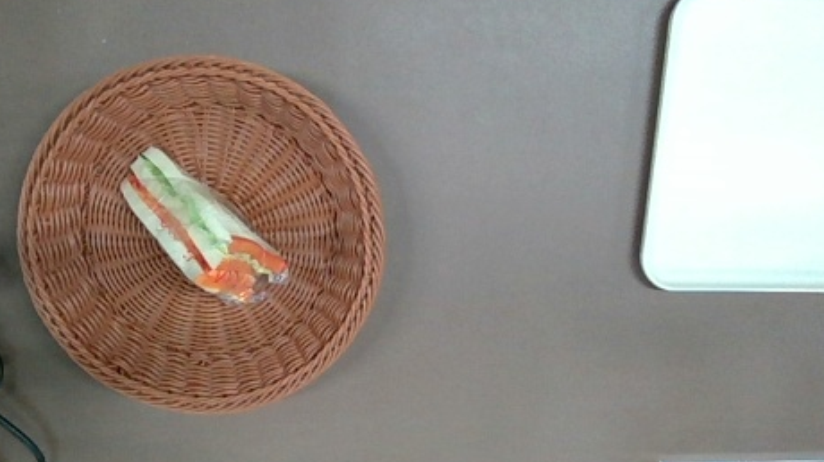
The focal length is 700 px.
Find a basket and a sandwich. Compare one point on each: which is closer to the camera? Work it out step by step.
Basket: at (94, 298), depth ≈ 59.6 cm
Sandwich: at (197, 224), depth ≈ 51.0 cm
Depths: 51.0 < 59.6
Closer: sandwich
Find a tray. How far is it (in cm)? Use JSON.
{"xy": [780, 135], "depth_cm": 61.6}
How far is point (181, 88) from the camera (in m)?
0.549
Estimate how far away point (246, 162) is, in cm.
59.2
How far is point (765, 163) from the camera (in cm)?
62.0
